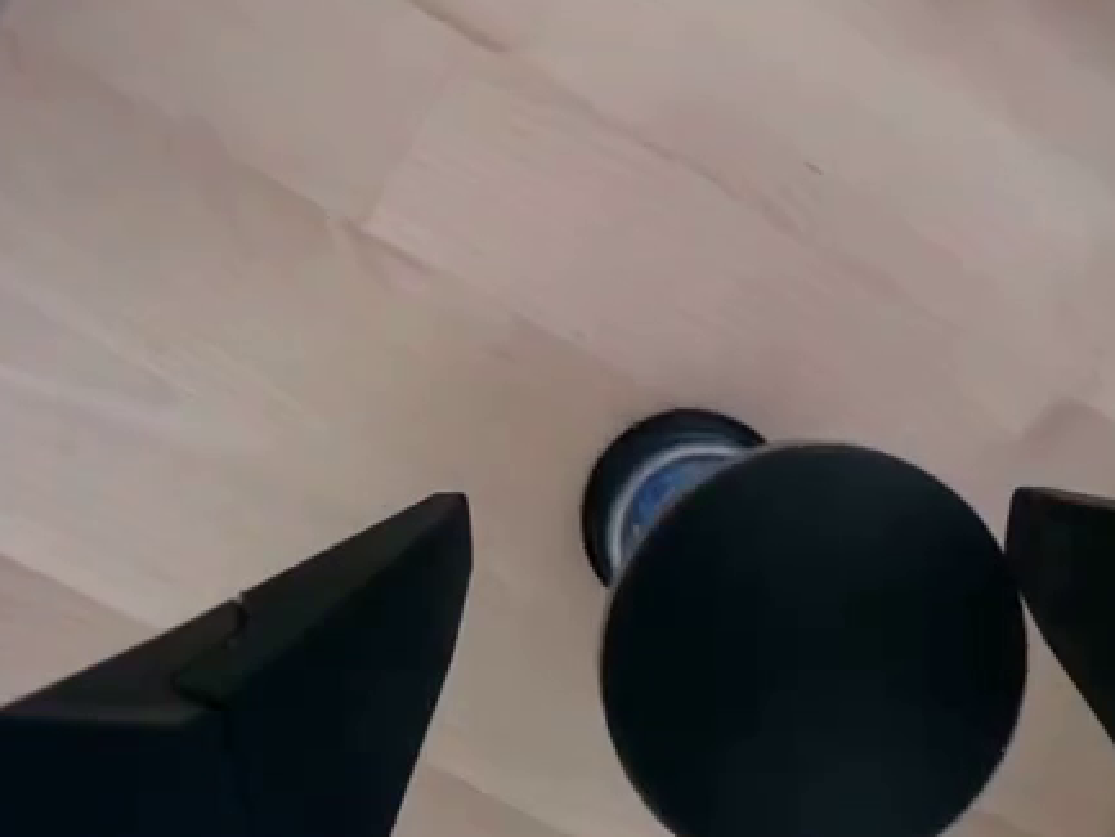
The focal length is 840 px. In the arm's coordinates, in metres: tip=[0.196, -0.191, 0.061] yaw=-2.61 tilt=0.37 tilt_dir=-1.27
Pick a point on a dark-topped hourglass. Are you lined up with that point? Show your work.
Dark-topped hourglass: pixel (809, 637)
Where the gripper would land: (751, 532)
Offset right in the picture: about 0.002 m
Offset up in the picture: about -0.007 m
Picture right, in the arm's axes = (cos(yaw), sin(yaw)) = (cos(-2.61), sin(-2.61)) = (-0.862, -0.507)
Picture up, in the arm's axes = (-sin(yaw), cos(yaw)) = (0.507, -0.862)
Move = offset right * picture right + offset up * picture up = 0.002 * (-0.862, -0.507) + (-0.007) * (0.507, -0.862) = (-0.005, 0.005) m
Goal = tip + move = (0.196, -0.191) + (-0.005, 0.005) = (0.191, -0.186) m
Length of the move = sqrt((-0.005)^2 + 0.005^2) = 0.007 m
Lined up (within 0.02 m)? 0.007 < 0.02, so yes
